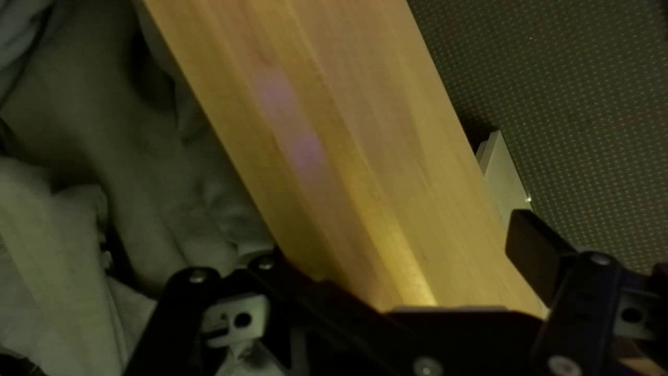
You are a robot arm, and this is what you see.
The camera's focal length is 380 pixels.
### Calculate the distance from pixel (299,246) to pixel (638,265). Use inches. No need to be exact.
69 in.

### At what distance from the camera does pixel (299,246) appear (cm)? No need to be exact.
12 cm.

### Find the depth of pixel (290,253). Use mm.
121 mm.

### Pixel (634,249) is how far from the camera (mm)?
1408 mm.

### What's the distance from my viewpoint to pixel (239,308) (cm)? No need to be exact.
11 cm.

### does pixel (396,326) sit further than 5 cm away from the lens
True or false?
True.

